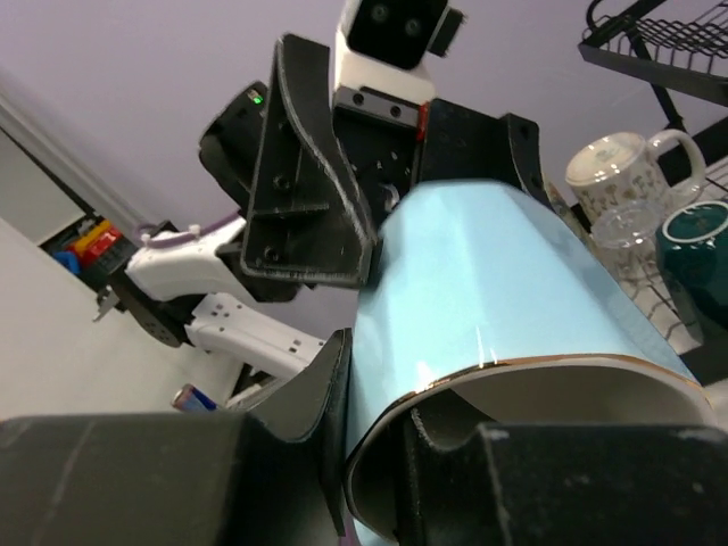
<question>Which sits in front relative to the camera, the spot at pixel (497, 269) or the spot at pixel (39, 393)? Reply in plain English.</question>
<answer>The spot at pixel (497, 269) is closer.</answer>
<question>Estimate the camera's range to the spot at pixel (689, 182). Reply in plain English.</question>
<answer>Close to 19.9in.</answer>
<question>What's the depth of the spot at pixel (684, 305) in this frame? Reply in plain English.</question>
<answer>Maybe 14.1in.</answer>
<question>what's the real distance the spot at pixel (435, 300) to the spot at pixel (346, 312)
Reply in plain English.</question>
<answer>About 27.6in.</answer>
